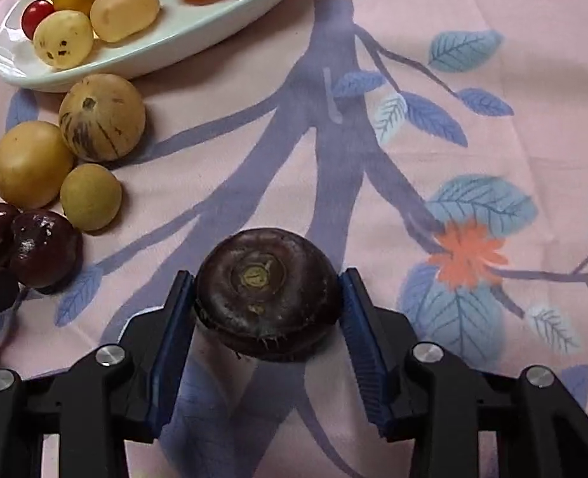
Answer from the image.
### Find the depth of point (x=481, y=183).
It's 0.137m away.

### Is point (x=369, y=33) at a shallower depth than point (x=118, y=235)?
no

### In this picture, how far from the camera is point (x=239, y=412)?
Roughly 0.116m.

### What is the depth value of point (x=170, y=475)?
That's 0.107m.

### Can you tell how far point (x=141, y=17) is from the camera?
It's roughly 0.194m from the lens.

